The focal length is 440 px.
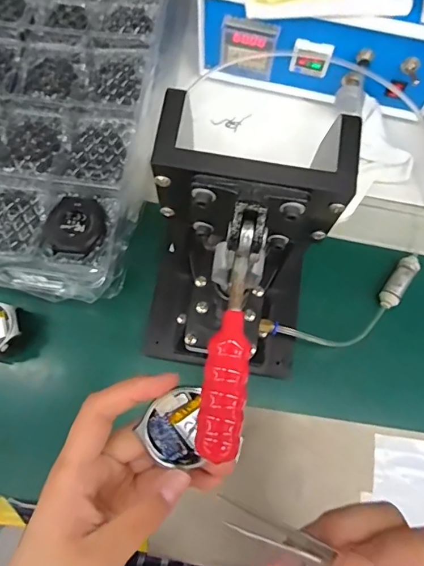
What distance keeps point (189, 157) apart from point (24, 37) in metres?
0.303

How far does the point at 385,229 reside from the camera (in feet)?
1.434

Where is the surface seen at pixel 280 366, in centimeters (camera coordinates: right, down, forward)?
(5.9, 7.2, 38.5)

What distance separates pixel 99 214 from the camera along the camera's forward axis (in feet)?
1.137

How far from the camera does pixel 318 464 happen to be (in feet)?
1.274

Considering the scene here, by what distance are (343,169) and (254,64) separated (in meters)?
0.267

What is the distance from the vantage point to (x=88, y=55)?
0.395 meters

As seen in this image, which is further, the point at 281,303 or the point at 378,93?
the point at 378,93

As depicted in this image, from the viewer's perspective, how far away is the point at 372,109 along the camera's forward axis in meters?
0.421

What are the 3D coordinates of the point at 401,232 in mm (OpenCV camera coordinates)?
(185, -49, 436)

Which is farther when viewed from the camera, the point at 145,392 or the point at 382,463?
the point at 382,463

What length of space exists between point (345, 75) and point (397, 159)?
93mm

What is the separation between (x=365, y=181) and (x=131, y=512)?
0.348m

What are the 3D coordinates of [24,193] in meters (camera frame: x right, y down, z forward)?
(-0.154, -0.073, 0.364)

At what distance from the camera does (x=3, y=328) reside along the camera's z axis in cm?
37.2

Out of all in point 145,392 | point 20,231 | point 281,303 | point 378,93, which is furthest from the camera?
point 378,93

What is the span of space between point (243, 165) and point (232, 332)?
7.8 centimetres

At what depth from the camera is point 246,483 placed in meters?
0.384

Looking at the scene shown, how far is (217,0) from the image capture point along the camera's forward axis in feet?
1.237

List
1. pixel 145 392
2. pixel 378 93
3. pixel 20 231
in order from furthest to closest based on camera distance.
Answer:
pixel 378 93
pixel 20 231
pixel 145 392

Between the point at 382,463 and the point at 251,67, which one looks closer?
the point at 382,463

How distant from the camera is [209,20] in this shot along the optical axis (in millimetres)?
394

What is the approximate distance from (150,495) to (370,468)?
8.91 inches
